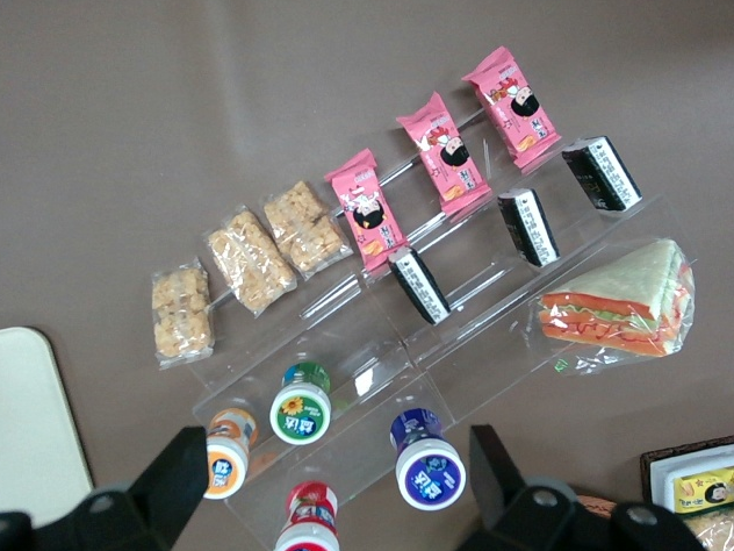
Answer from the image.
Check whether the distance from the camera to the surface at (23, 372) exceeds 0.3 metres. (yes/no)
yes

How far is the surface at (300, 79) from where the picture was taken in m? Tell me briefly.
It's about 0.531 metres away.

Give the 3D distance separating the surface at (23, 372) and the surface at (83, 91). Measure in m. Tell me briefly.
Straight line: 0.353 metres.

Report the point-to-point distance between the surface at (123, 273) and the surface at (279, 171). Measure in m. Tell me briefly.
I get 0.230 metres.

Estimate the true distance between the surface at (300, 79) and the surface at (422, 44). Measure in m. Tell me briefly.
About 0.151 metres.

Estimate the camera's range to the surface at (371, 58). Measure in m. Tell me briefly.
Maybe 0.531 metres.

